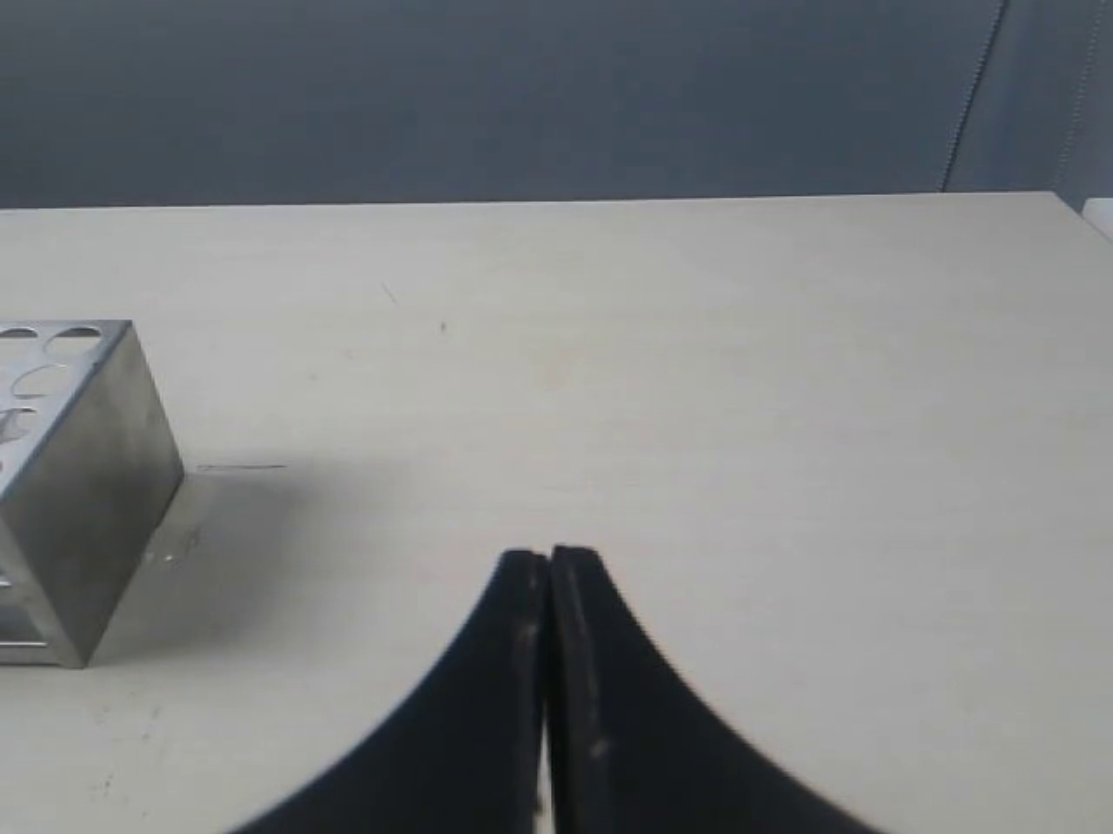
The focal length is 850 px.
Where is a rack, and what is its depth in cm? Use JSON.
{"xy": [79, 476], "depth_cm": 31.7}
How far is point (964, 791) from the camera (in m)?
0.277
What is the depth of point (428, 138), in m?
0.873
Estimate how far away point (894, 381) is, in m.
0.457
